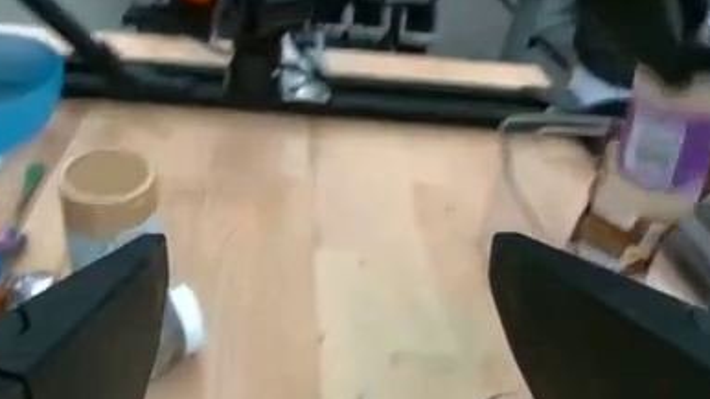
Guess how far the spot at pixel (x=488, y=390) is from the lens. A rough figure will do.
40 centimeters
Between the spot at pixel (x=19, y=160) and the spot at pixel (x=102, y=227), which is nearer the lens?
the spot at pixel (x=102, y=227)
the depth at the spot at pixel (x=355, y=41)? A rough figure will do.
224 centimeters
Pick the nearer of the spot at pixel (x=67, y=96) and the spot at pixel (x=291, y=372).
the spot at pixel (x=291, y=372)
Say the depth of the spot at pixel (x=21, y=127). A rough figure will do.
49 centimeters
